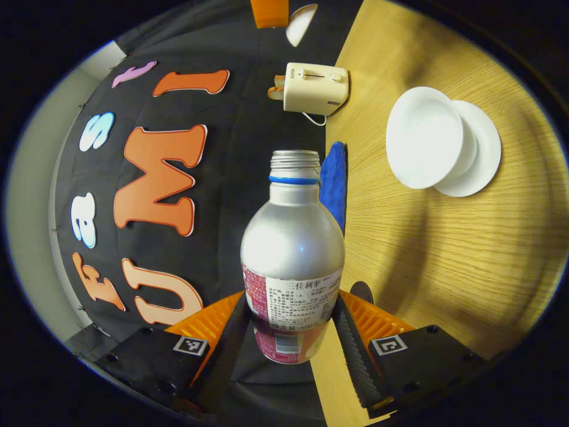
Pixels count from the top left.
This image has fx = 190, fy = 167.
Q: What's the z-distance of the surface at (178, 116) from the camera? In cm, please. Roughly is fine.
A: 49 cm from the camera.
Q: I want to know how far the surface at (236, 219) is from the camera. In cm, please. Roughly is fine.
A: About 51 cm.
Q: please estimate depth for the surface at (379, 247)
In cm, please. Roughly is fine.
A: Roughly 23 cm from the viewpoint.
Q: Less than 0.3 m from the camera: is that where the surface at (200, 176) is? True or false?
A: False.
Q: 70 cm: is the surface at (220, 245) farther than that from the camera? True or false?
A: False.
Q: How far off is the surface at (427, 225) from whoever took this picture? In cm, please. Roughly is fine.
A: Estimated at 15 cm.
